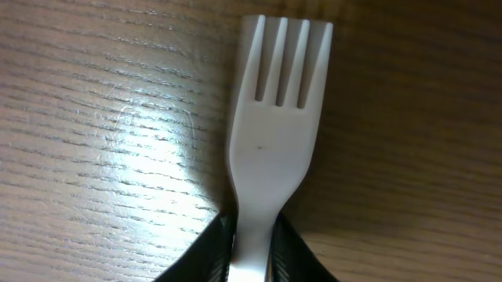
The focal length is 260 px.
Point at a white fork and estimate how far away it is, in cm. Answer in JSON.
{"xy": [278, 97], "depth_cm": 7.6}
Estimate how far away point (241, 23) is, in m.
0.072
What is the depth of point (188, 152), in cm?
8.6
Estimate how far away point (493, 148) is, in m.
0.085
